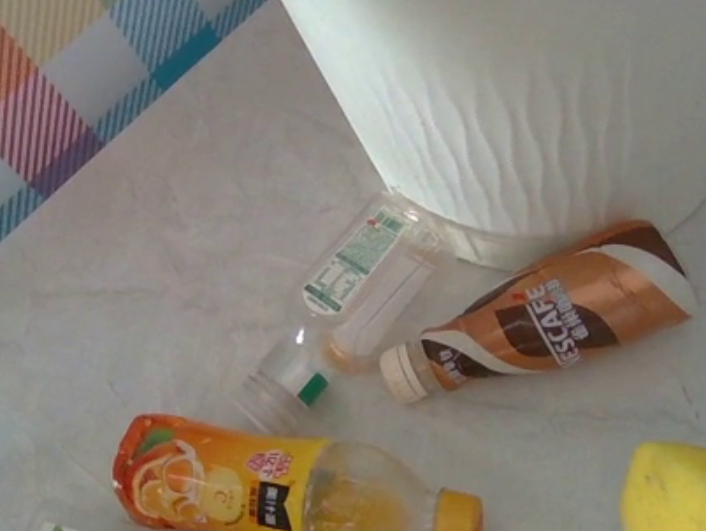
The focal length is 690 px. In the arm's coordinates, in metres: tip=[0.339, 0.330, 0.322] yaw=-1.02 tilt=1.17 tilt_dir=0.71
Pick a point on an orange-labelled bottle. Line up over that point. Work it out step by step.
Orange-labelled bottle: pixel (241, 480)
Going straight down, the gripper lands: below the picture
Error right in the picture ≈ -0.111 m
Error up in the picture ≈ 0.092 m
Picture right, in the arm's axes = (cos(yaw), sin(yaw)) = (cos(-1.02), sin(-1.02)) = (0.523, -0.852)
Picture up, in the arm's axes = (-sin(yaw), cos(yaw)) = (0.852, 0.523)
Move = error right * picture right + error up * picture up = -0.111 * (0.523, -0.852) + 0.092 * (0.852, 0.523) = (0.020, 0.143) m
Goal = tip + move = (0.339, 0.330) + (0.020, 0.143) = (0.359, 0.473) m
Distance to move = sqrt(0.020^2 + 0.143^2) = 0.144 m
Lined up before the move (within 0.02 m)? 0.144 >= 0.02, so no
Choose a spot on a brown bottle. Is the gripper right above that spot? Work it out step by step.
Brown bottle: pixel (555, 315)
Going straight down, the gripper lands: below the picture
Error right in the picture ≈ 0.060 m
Error up in the picture ≈ 0.153 m
Picture right, in the arm's axes = (cos(yaw), sin(yaw)) = (cos(-1.02), sin(-1.02)) = (0.523, -0.852)
Picture up, in the arm's axes = (-sin(yaw), cos(yaw)) = (0.852, 0.523)
Move = error right * picture right + error up * picture up = 0.060 * (0.523, -0.852) + 0.153 * (0.852, 0.523) = (0.162, 0.029) m
Goal = tip + move = (0.339, 0.330) + (0.162, 0.029) = (0.501, 0.359) m
Distance to move = sqrt(0.162^2 + 0.029^2) = 0.165 m
Lined up (within 0.02 m)? 0.165 >= 0.02, so no
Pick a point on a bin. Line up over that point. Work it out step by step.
Bin: pixel (538, 97)
Going straight down, the gripper lands: below the picture
Error right in the picture ≈ 0.069 m
Error up in the picture ≈ 0.187 m
Picture right, in the arm's axes = (cos(yaw), sin(yaw)) = (cos(-1.02), sin(-1.02)) = (0.523, -0.852)
Picture up, in the arm's axes = (-sin(yaw), cos(yaw)) = (0.852, 0.523)
Move = error right * picture right + error up * picture up = 0.069 * (0.523, -0.852) + 0.187 * (0.852, 0.523) = (0.195, 0.039) m
Goal = tip + move = (0.339, 0.330) + (0.195, 0.039) = (0.534, 0.369) m
Distance to move = sqrt(0.195^2 + 0.039^2) = 0.199 m
Lined up before the move (within 0.02 m)? 0.199 >= 0.02, so no
